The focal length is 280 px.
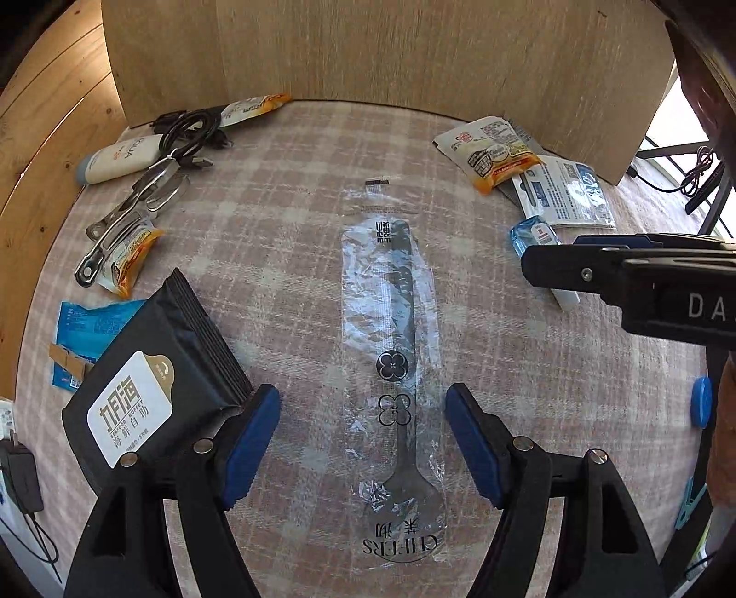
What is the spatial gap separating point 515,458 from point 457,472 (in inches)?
1.99

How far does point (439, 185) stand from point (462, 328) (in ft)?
0.29

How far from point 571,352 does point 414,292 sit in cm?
9.5

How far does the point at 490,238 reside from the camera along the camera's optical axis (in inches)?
5.65

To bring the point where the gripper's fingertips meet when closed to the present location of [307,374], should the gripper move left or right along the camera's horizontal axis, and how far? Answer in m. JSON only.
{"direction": "left", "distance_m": 0.025}

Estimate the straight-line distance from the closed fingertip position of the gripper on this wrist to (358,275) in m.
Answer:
0.05

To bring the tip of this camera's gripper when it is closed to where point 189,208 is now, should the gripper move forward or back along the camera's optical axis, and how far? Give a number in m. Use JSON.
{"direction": "forward", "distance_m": 0.021}

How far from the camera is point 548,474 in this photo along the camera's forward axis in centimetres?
5.5

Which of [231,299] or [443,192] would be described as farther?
[443,192]

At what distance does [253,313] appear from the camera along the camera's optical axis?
0.13 m

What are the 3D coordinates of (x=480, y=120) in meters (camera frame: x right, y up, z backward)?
(0.083, 0.136, -0.154)

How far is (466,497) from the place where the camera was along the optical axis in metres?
0.10

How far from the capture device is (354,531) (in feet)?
0.32

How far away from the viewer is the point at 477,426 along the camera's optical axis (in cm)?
8.3

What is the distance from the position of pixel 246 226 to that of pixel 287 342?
7.3 cm

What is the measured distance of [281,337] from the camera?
0.415 ft

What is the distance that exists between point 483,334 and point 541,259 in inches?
1.78

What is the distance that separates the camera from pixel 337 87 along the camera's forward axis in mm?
172

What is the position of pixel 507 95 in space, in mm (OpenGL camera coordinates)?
(108, 163, -146)

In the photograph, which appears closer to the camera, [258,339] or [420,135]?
[258,339]

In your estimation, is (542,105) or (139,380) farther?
(542,105)

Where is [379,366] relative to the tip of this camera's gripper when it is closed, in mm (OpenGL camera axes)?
(7, 12, 12)

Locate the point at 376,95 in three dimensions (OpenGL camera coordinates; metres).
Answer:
(0.010, 0.170, -0.175)

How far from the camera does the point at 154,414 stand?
0.10 meters
